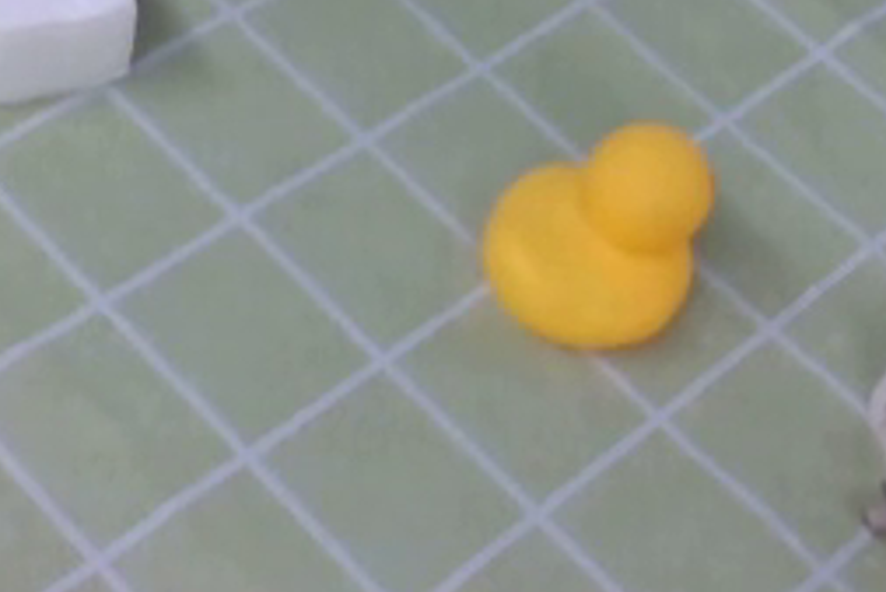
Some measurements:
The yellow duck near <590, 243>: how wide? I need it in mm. Approximately 51 millimetres
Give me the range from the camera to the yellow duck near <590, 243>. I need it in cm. Approximately 46.1 centimetres
